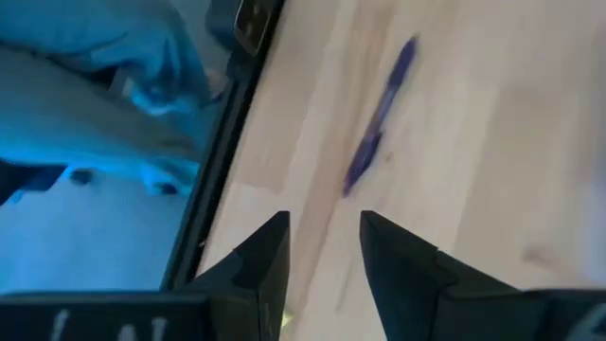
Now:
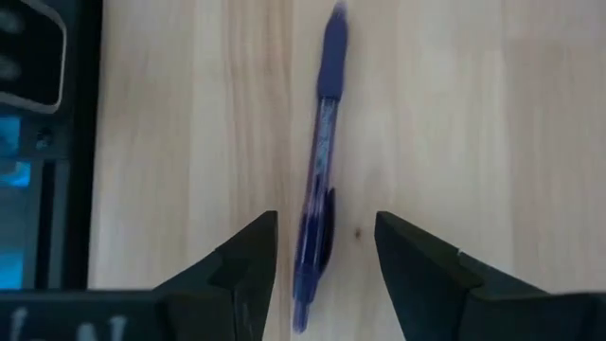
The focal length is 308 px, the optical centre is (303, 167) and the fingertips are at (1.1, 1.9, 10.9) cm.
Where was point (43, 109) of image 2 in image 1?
[251, 51]
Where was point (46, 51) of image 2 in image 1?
[262, 22]
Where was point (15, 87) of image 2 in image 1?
[249, 37]
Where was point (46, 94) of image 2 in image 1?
[255, 44]
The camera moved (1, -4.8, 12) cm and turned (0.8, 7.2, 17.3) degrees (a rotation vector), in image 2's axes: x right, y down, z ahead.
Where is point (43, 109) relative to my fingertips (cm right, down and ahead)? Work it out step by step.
In image 1: (251, 51)
Lens distortion: small
Corrected for the turn = (251, 51) rotated by (-0.8, -7.2, -17.3) degrees = (178, 79)
Parallax in x = 178 − 43 = 135 px
Pixels from centre = 178 − 303 = -125 px
Depth = (focal length × move right − pixels from centre × move ahead) ÷ parallax = (308 × 1 − (-125) × 12) ÷ 135 = (308 − (-1500)) ÷ 135 = 1808 ÷ 135 = 13.4 cm
Right of the camera ≈ -11.6 cm
Down from the camera ≈ -2.6 cm
From the fingertips = (right, down, depth) − fingertips = (-11.6, -2.6, 13.4) − (1.1, 1.9, 10.9) = (-12.7, -4.5, 2.5) cm
Is that point where the fingertips would close? no
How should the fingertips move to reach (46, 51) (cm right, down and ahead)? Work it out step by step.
In image 1: (262, 22)
Lens distortion: small
Corrected for the turn = (262, 22) rotated by (-0.8, -7.2, -17.3) degrees = (180, 47)
Parallax in x = 180 − 46 = 134 px
Pixels from centre = 180 − 303 = -123 px
Depth = (focal length × move right − pixels from centre × move ahead) ÷ parallax = (308 × 1 − (-123) × 12) ÷ 134 = (308 − (-1476)) ÷ 134 = 1784 ÷ 134 = 13.3 cm
Right of the camera ≈ -11.3 cm
Down from the camera ≈ -5.1 cm
From the fingertips = (right, down, depth) − fingertips = (-11.3, -5.1, 13.3) − (1.1, 1.9, 10.9) = (-12.4, -7.0, 2.4) cm
Is that point where the fingertips would close? no
